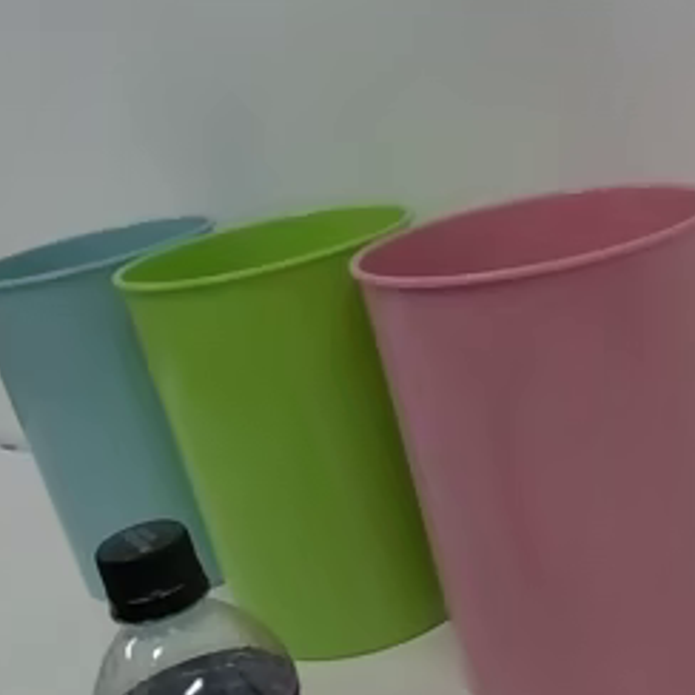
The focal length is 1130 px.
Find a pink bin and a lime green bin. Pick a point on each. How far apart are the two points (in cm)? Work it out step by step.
Pink bin: at (568, 422), depth: about 46.1 cm
Lime green bin: at (269, 371), depth: about 56.0 cm
Difference across the image: about 14.7 cm
Depth difference = 56.0 - 46.1 = 9.9 cm
Total distance = sqrt(difference across the image^2 + depth difference^2) = sqrt(14.7^2 + 9.9^2) = 17.7 cm
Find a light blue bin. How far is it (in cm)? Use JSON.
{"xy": [72, 366], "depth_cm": 66.9}
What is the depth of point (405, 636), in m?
0.640
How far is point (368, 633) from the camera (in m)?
0.631
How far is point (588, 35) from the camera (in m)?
0.556
